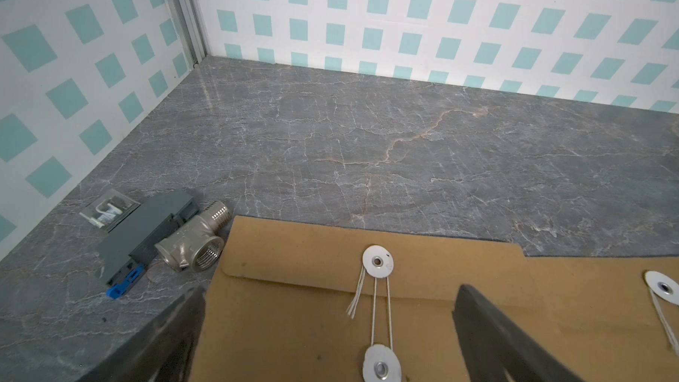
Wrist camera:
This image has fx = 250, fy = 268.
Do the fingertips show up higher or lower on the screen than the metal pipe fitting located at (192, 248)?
lower

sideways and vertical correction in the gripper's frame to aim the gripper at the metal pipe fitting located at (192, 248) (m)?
0.095 left; 0.041 down

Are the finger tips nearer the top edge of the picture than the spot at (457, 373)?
yes

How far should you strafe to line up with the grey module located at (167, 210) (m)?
0.125 left

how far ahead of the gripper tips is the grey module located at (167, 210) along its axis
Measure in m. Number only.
0.095

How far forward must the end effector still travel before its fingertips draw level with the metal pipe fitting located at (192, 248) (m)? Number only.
0.068

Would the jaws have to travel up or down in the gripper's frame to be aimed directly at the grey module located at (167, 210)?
down

